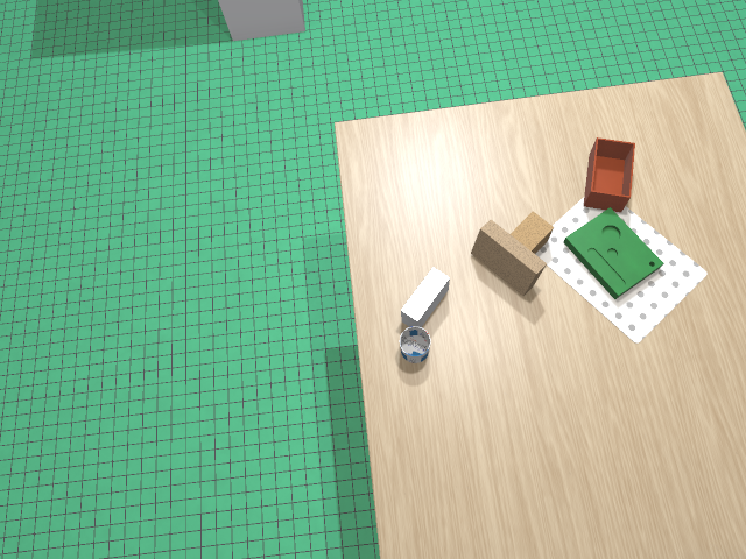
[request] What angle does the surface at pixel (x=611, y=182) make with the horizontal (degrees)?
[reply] 0 degrees
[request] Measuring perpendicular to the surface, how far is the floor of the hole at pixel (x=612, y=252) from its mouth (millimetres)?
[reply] 6 mm
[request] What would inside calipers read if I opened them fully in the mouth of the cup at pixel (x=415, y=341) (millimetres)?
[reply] 54 mm
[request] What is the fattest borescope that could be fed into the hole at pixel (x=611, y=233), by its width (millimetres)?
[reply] 36 mm
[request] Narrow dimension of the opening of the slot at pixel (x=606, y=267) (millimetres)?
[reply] 18 mm
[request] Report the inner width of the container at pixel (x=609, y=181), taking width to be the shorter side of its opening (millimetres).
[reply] 69 mm
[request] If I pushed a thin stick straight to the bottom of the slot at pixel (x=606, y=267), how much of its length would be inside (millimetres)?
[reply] 4 mm
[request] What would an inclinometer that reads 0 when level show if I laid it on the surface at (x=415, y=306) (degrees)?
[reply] 0 degrees
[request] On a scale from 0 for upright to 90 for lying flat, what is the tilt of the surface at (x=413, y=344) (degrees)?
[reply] 89 degrees
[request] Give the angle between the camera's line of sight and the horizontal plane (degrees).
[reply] 68 degrees
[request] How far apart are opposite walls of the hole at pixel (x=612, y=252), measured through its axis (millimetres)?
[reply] 20 mm
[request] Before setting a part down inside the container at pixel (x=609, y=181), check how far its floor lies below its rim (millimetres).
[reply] 58 mm
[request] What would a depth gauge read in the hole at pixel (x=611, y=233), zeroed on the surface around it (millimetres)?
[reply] 9 mm
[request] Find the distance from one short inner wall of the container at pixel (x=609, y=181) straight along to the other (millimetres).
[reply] 119 mm
